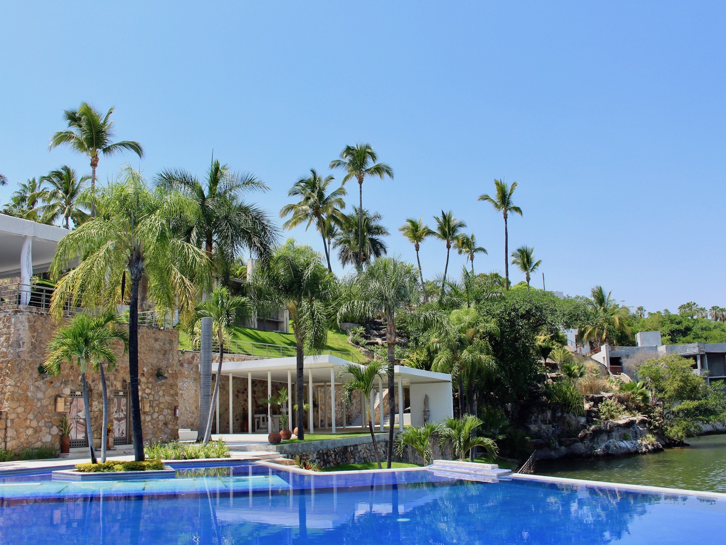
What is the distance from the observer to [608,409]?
125 feet

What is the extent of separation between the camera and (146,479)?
12.6 metres

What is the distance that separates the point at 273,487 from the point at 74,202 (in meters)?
8.34

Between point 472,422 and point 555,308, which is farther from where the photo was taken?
point 555,308

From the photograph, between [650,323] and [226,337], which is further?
[650,323]

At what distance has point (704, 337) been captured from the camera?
6256 cm

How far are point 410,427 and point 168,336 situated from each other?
8.99 m

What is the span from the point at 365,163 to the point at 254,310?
79.7ft

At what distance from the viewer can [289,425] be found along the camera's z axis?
66.5 ft

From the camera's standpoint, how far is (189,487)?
11.6m

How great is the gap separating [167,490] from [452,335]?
58.0ft

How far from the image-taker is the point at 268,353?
3042 cm

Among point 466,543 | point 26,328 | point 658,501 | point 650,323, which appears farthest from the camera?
point 650,323

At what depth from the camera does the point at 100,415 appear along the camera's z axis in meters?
18.0

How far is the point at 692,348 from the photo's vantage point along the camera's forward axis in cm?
5092

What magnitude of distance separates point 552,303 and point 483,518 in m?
25.9

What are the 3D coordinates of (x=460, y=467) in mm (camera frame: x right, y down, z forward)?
(2326, 4639, 13814)

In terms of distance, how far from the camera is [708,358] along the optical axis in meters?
52.1

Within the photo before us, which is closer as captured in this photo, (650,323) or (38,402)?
(38,402)

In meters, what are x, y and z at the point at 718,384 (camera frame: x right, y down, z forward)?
(27.13, 8.55, 43.89)

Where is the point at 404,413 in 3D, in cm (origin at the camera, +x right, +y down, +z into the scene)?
(233, 793, 3268)

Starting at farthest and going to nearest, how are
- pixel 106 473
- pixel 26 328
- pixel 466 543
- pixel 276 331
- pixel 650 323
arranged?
pixel 650 323
pixel 276 331
pixel 26 328
pixel 106 473
pixel 466 543

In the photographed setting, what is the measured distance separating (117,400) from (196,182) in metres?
8.72
